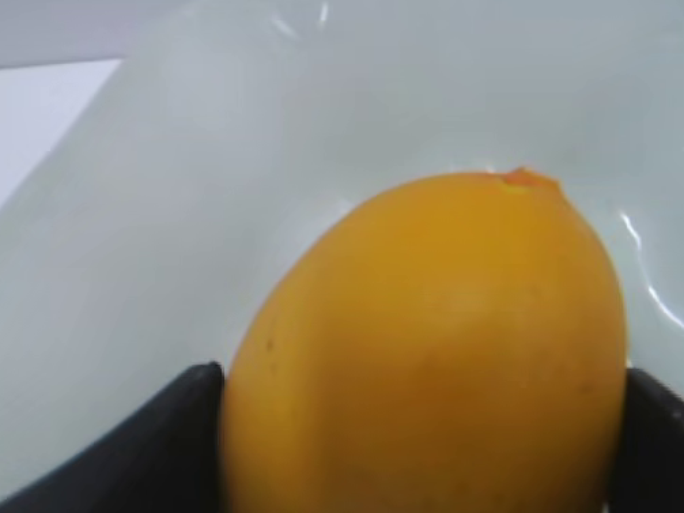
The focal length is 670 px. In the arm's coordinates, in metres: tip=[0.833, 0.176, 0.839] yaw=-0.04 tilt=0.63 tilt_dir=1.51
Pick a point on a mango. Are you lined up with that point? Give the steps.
Mango: pixel (424, 381)
Going straight down, the gripper lands at: (411, 412)
Offset right in the picture ≈ 0.001 m
Offset up in the picture ≈ 0.003 m
Picture right, in the arm's axes = (cos(yaw), sin(yaw)) = (cos(-0.04), sin(-0.04)) = (0.999, -0.040)
Picture up, in the arm's axes = (-sin(yaw), cos(yaw)) = (0.040, 0.999)
Move = offset right × picture right + offset up × picture up = 0.001 × (0.999, -0.040) + 0.003 × (0.040, 0.999) = (0.001, 0.003) m
New position = tip + move = (0.833, 0.176) + (0.001, 0.003) = (0.834, 0.179) m
Distance to move = √(0.001² + 0.003²) = 0.003 m
Lined up (within 0.02 m)? 0.003 < 0.02, so yes
